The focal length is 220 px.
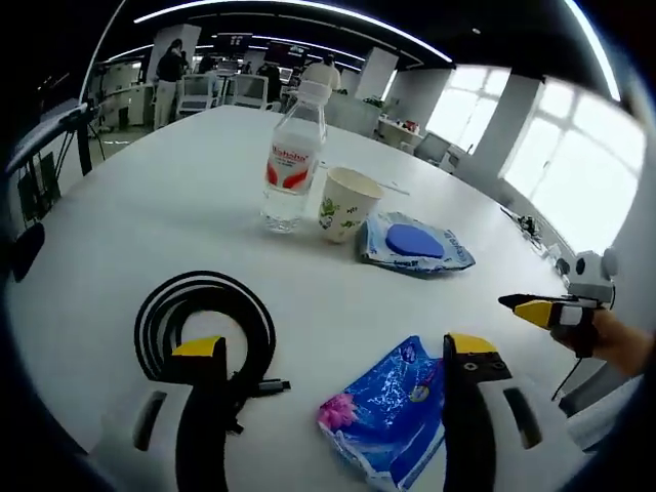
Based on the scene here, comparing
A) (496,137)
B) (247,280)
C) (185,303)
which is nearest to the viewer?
(185,303)

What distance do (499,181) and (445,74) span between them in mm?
3107

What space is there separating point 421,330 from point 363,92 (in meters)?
5.899

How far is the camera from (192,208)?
0.240 metres

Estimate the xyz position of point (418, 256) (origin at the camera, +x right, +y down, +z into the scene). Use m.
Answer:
(0.123, 0.019, 0.301)

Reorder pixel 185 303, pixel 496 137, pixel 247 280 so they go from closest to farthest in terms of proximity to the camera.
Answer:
1. pixel 185 303
2. pixel 247 280
3. pixel 496 137

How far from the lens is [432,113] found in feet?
11.978

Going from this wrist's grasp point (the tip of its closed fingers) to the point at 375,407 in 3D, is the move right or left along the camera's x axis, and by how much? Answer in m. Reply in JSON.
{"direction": "right", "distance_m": 0.034}

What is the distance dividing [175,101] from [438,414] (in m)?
3.843

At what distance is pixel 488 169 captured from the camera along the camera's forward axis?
88.38 inches

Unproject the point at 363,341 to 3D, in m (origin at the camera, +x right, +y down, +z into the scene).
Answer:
(0.027, 0.092, 0.187)

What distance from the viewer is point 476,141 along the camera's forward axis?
253.8cm

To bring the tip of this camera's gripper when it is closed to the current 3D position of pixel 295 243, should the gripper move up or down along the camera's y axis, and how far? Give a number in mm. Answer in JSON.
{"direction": "up", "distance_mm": 51}

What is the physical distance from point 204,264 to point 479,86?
430.7cm

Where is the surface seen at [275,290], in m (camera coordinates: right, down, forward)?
(-0.057, 0.045, 0.199)

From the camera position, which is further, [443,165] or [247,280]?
[443,165]

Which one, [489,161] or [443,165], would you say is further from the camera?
[443,165]

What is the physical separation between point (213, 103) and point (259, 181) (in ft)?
9.108

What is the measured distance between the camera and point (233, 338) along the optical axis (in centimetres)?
14.8

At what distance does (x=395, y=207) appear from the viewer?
0.430 meters

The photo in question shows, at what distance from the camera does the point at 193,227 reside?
21.9 centimetres

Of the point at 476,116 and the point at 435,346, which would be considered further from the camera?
the point at 476,116

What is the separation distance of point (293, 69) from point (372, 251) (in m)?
3.426

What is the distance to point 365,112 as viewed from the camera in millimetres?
1447

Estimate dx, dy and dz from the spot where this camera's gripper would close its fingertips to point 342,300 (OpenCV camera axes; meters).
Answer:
(0.011, 0.008, 0.092)

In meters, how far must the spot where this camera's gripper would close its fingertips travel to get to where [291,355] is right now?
0.061

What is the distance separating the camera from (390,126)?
3057mm
